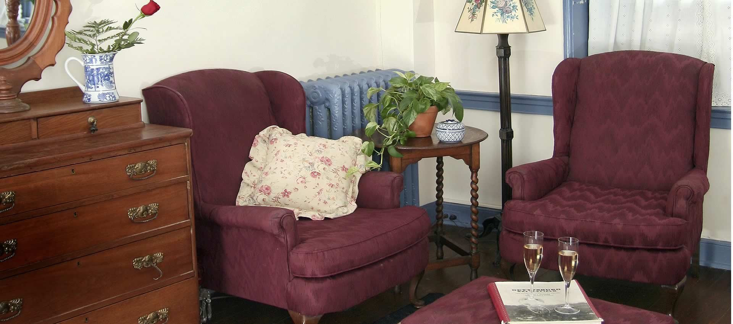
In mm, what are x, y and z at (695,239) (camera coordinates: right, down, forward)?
(1298, 307, 2873)

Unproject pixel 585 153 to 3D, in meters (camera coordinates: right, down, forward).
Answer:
(1.02, -0.04, 3.37)

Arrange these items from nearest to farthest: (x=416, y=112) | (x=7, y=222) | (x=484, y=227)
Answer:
(x=7, y=222)
(x=416, y=112)
(x=484, y=227)

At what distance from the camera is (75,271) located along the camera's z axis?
222cm

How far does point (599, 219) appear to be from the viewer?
2803 mm

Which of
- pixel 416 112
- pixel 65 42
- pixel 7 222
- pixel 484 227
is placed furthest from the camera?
pixel 484 227

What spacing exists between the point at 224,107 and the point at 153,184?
2.04 feet

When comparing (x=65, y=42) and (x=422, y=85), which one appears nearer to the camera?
(x=65, y=42)

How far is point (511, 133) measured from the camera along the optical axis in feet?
11.6

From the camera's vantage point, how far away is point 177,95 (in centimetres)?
273

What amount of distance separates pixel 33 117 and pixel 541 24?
2.21 meters

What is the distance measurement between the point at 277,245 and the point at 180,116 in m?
0.64

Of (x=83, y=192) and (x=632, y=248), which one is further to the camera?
(x=632, y=248)

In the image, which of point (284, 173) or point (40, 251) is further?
point (284, 173)

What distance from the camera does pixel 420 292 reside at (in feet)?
10.6

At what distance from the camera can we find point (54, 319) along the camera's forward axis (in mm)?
2188

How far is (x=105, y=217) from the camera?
228cm

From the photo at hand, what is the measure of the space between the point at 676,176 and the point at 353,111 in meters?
1.50

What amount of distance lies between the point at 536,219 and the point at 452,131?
0.52m

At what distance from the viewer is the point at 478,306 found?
2.05 m

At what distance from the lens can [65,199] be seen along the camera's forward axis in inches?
85.1

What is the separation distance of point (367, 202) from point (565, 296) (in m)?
1.15

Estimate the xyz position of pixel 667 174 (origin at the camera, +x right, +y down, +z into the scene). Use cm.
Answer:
(131, 5, 316)
